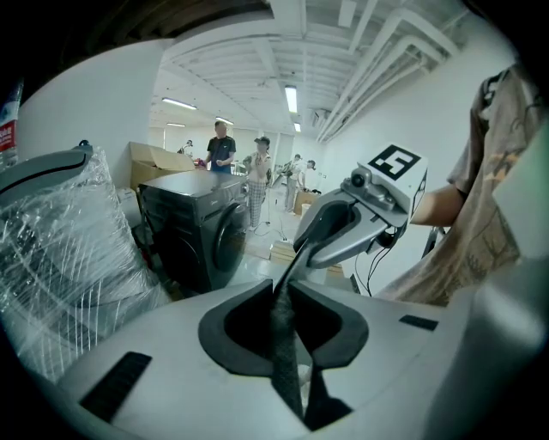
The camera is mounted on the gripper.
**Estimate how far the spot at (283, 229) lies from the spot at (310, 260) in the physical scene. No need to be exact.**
approx 2.5 m

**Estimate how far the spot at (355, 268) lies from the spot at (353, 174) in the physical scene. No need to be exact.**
approx 1.5 m

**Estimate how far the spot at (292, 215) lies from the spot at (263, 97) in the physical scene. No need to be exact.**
approx 3.1 m

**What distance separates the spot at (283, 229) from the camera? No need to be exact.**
2.6 m or so.

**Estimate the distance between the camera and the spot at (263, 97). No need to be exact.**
It's roughly 2.5 m from the lens.

